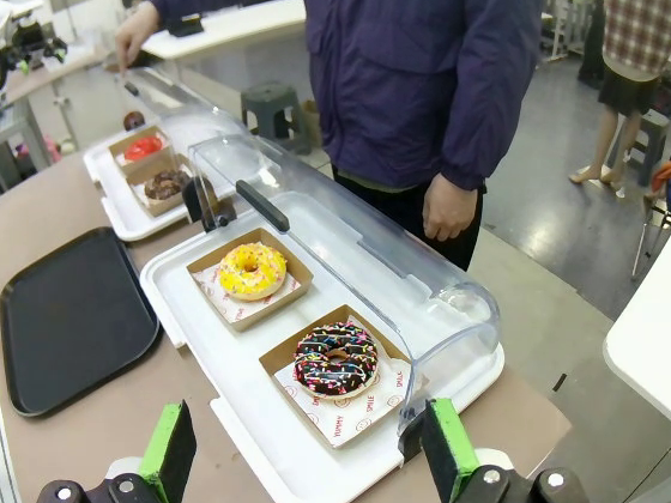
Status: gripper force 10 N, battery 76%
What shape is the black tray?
Rectangular with rounded corners
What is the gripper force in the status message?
10 N
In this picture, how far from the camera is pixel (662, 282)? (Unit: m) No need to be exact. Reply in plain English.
Its depth is about 0.6 m.
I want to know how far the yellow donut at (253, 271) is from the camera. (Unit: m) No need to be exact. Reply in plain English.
Roughly 0.6 m.
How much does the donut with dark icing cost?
I can't tell its price from the photo.
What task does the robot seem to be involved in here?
Handling donuts in display cases
